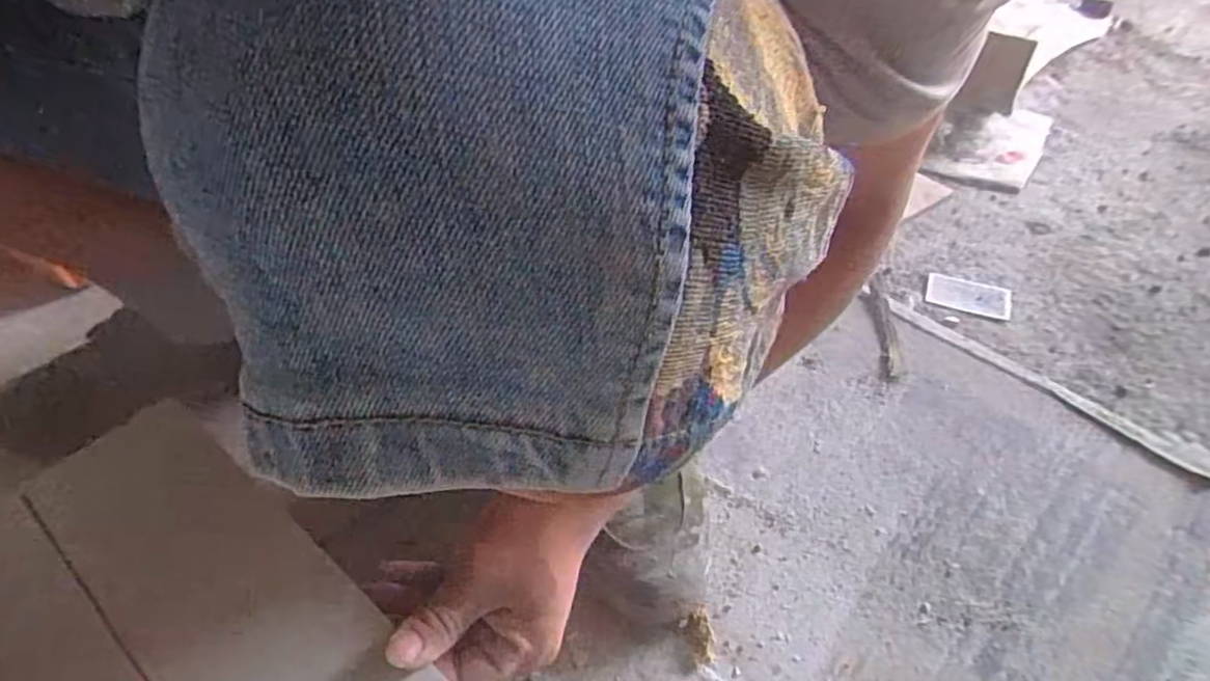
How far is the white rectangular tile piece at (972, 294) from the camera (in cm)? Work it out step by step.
Edge pixels: (925, 287), (1011, 307)
Physical size ≈ 9.9 cm
Size in pixels = √((1011 - 925)² + (307 - 287)²) = 88 px
Focal length ≈ 700 px
Depth = focal length · physical size / size in pixels = 700 · 9.9 / 88 = 78.8 cm
